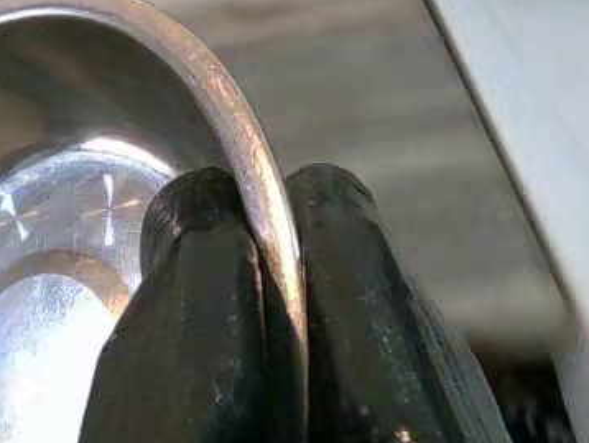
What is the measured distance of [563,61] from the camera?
33.4 cm

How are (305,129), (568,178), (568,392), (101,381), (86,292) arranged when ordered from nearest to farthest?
(101,381)
(86,292)
(568,392)
(568,178)
(305,129)

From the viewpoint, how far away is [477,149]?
0.284 metres

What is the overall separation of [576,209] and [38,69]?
7.52 inches

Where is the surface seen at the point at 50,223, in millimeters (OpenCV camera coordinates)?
(-55, 0, 148)

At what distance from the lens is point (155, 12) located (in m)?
0.101

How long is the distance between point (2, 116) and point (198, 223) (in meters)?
0.094

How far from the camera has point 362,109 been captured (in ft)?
1.036

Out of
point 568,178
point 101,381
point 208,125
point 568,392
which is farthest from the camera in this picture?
point 568,178

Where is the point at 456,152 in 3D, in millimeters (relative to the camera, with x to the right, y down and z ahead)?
(66, -29, 284)

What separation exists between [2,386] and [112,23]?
0.282ft

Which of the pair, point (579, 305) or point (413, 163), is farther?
point (413, 163)

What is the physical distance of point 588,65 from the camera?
1.085 ft

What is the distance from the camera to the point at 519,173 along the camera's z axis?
268 mm

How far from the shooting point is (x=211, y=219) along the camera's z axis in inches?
3.05

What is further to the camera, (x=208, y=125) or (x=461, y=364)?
(x=208, y=125)

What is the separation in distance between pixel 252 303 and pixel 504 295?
0.173 m

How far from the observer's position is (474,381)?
6.5cm

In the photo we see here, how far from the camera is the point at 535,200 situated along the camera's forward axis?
0.832ft

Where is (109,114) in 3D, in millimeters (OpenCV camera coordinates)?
(-39, -23, 136)

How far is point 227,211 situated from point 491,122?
242 millimetres

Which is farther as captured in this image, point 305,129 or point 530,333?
point 305,129

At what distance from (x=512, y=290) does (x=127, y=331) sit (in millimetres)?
180
